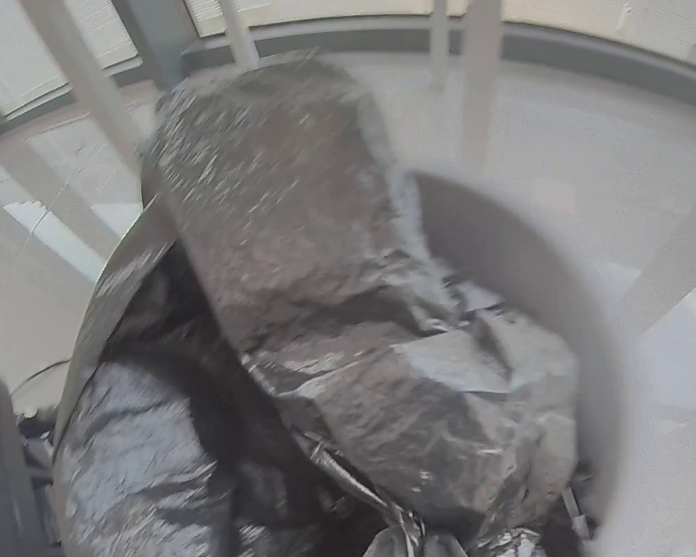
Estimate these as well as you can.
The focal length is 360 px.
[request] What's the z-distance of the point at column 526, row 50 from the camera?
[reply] 609mm.
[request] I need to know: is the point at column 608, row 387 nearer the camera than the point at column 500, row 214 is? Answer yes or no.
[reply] Yes.
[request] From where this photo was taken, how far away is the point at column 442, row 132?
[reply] 550mm.
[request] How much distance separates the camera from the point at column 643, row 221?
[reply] 383mm.
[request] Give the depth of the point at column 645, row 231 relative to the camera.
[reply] 374mm.
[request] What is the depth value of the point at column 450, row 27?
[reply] 646mm.
